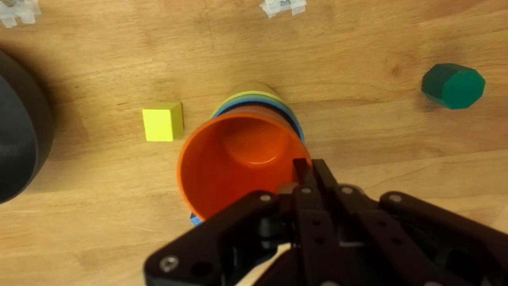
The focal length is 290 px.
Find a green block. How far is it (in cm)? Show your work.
Pixel: (454, 86)
Endpoints: (445, 107), (459, 64)
Size in the image = √((459 - 445)² + (107 - 64)²) = 45 px
Actual size ≈ 4.1 cm
Depth = focal length × actual size / size in the image = 290 × 4.1 / 45 = 26.4 cm
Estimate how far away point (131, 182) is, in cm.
35.3
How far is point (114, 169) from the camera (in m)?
0.35
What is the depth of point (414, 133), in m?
0.33
